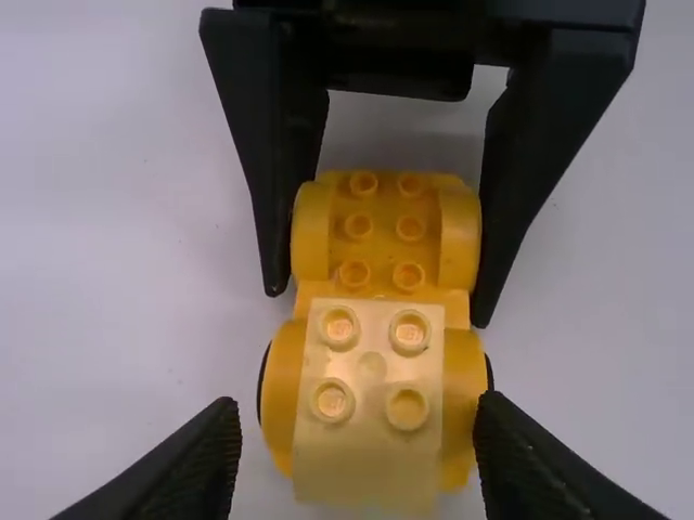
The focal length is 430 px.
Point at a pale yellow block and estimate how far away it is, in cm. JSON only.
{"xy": [370, 465], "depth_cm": 8.9}
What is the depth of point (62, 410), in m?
0.137
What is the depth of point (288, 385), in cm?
10.1
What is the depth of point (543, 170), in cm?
10.4
